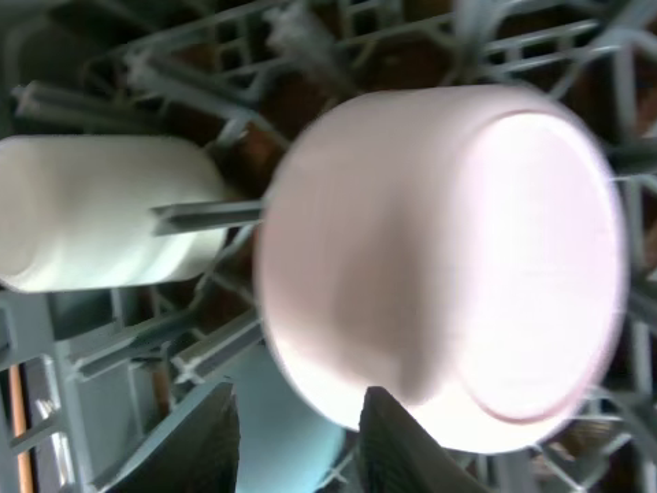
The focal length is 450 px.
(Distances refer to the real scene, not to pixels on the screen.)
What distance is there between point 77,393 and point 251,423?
0.11m

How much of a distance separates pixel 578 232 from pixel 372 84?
123mm

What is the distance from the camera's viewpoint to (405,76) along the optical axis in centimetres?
20.3

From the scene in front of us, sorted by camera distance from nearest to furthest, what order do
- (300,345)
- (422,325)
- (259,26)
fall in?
(422,325) → (300,345) → (259,26)

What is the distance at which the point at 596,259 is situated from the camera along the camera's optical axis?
0.12 metres

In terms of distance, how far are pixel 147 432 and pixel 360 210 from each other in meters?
0.23

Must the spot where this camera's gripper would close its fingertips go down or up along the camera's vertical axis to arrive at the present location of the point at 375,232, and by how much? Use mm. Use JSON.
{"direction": "up", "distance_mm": 38}

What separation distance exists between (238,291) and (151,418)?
0.11m

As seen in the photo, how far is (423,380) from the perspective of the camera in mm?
105

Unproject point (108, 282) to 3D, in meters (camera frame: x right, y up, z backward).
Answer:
(-0.092, -0.015, -0.180)

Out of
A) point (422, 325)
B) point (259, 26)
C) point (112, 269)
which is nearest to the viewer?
point (422, 325)

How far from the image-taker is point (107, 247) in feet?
0.53

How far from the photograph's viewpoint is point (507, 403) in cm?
11.1

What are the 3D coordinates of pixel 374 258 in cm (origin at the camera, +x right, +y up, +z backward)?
(1.1, -0.3, -10.8)

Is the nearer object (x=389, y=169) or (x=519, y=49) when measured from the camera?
(x=389, y=169)

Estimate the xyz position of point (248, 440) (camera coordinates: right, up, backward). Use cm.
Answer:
(-3.3, -7.9, -18.0)

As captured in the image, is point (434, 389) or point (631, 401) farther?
point (631, 401)

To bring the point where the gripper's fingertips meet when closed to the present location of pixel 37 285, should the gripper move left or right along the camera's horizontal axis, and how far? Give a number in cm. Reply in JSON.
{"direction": "left", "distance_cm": 10.1}

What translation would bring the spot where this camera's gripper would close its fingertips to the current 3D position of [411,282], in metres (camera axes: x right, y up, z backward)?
(0.025, 0.026, -0.008)

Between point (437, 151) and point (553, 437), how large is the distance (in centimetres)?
16.3

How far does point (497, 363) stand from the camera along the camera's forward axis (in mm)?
107

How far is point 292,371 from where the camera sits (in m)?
0.13

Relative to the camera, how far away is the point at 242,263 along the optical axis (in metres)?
0.23

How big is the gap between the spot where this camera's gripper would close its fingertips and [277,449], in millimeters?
105

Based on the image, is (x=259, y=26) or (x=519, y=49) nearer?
(x=519, y=49)

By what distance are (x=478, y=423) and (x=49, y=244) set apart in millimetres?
146

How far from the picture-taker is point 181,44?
0.736 ft
